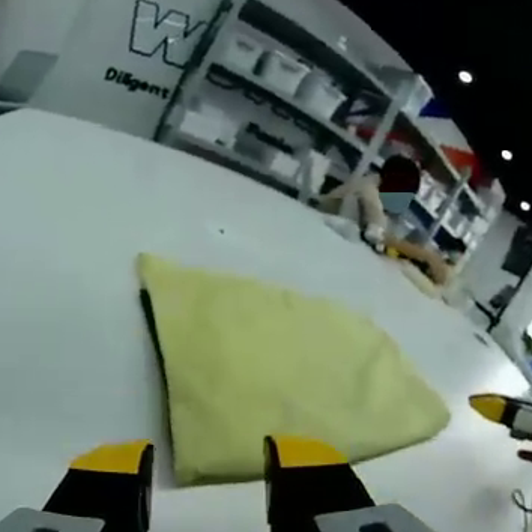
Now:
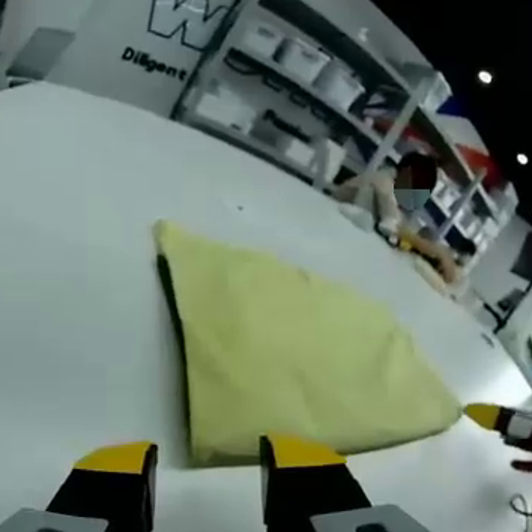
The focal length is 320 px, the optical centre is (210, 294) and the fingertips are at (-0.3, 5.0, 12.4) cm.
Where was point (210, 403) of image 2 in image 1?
[193, 427]
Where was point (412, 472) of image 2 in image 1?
[404, 479]
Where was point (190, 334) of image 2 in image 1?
[171, 364]
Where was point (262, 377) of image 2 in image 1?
[244, 401]
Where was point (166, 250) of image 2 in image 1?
[148, 284]
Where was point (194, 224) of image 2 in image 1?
[175, 254]
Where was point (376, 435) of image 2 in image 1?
[362, 447]
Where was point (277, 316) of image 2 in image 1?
[258, 339]
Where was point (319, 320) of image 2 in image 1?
[302, 340]
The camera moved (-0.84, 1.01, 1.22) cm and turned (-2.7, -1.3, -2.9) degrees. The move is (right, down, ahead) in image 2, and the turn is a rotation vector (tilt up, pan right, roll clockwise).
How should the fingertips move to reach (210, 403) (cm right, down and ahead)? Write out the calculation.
Match in image 1: (193, 427)
Lens distortion: small
Corrected for the turn = (193, 427) rotated by (2.7, 1.3, 2.9) degrees = (194, 409)
Disparity in x = 194 - 210 = -16 px
Pixels from centre = 194 - 210 = -16 px
Depth = (focal length · move right - pixels from centre · move ahead) / disparity = (320 · (-0.84) - (-16) · 1.22) / (-16) = (-268.8 - (-19.52)) / (-16) = -249.28 / (-16) = 15.6 cm
Right of the camera ≈ 0.0 cm
Down from the camera ≈ 5.5 cm
Offset = (right, down, depth) - fingertips = (0.0, 5.5, 15.6) - (-0.3, 5.0, 12.4) = (0.3, 0.5, 3.2) cm
Between the fingers? no
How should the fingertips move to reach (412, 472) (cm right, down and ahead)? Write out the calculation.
Match in image 1: (404, 479)
Lens distortion: too large to triangulate
Depth ≈ 19.0 cm
Right of the camera ≈ 16.3 cm
Down from the camera ≈ 14.4 cm
Offset = (right, down, depth) - fingertips = (16.3, 14.4, 19.0) - (-0.3, 5.0, 12.4) = (16.6, 9.4, 6.6) cm
Between the fingers? no
